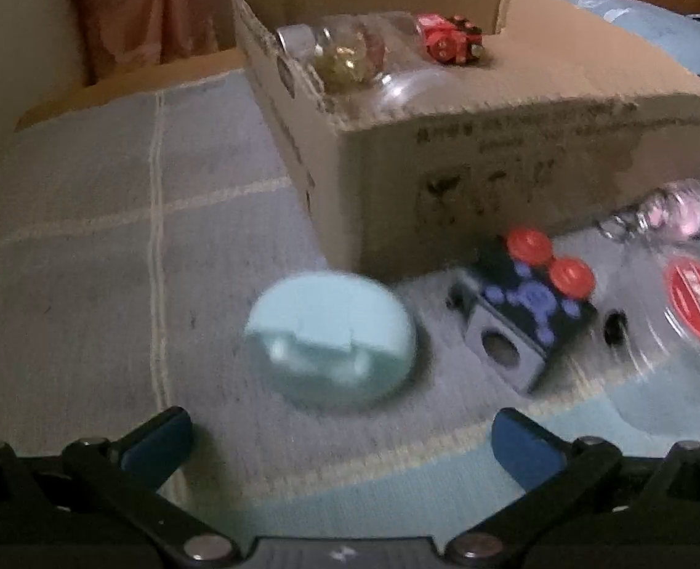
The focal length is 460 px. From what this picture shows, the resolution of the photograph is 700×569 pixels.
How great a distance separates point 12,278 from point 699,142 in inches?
14.72

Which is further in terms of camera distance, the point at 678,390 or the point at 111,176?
the point at 111,176

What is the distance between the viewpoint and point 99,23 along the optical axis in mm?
649

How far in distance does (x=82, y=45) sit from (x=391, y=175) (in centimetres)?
84.6

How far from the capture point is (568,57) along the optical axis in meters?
0.31

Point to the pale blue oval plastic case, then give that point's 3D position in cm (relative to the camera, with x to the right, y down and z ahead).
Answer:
(333,349), at (-0.5, 2.0, 14.4)

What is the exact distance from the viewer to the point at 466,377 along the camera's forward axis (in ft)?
0.53

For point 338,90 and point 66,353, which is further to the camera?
point 338,90

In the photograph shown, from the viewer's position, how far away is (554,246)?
20.7cm

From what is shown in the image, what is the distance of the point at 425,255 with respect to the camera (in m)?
0.18

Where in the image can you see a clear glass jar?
[348,47]

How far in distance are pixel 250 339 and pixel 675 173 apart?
0.24m

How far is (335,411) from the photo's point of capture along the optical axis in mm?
152

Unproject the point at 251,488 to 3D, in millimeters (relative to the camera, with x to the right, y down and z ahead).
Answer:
(-31, 65, 133)

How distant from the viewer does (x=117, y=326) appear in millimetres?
170

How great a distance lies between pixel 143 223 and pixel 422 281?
0.445 ft

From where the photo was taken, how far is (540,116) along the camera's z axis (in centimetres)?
14.8

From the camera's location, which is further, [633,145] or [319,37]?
[319,37]

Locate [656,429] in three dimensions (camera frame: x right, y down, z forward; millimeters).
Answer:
(121, 56, 145)
